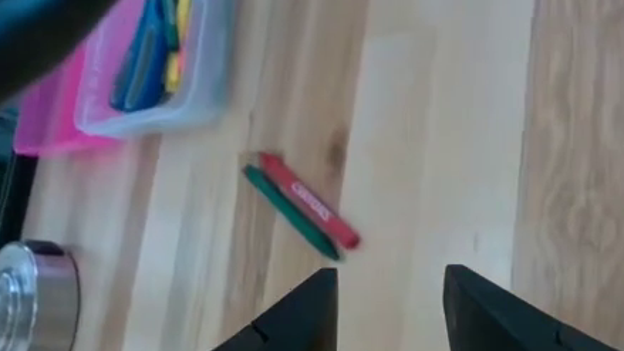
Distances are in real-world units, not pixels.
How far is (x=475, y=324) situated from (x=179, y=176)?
278mm

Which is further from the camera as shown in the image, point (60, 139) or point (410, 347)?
point (60, 139)

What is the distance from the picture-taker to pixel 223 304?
10.66 inches

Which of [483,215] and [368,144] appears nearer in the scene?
[483,215]

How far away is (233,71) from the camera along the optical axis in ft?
1.044

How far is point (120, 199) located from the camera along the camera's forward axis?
14.82 inches

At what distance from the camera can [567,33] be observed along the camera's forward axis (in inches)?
7.04

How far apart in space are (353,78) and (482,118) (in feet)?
0.256

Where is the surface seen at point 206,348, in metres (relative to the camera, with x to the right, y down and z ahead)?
(-0.062, 0.103, 0.271)

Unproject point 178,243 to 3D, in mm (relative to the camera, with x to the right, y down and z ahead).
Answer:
(-88, 46, 313)

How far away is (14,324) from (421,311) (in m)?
0.333

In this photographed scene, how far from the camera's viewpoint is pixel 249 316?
0.255m

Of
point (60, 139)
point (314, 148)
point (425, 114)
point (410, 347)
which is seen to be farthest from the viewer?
point (60, 139)

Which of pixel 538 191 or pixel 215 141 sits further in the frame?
pixel 215 141

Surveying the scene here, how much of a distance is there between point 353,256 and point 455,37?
11.3cm

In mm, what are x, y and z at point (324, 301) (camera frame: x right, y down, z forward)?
(2, 23, 84)

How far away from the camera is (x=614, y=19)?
0.169m

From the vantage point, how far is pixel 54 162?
47.5cm

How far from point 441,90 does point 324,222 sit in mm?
85

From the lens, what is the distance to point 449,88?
208mm

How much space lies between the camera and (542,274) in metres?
0.163

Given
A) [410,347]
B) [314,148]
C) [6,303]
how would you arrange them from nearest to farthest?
[410,347] < [314,148] < [6,303]

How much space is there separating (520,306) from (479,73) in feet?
0.476
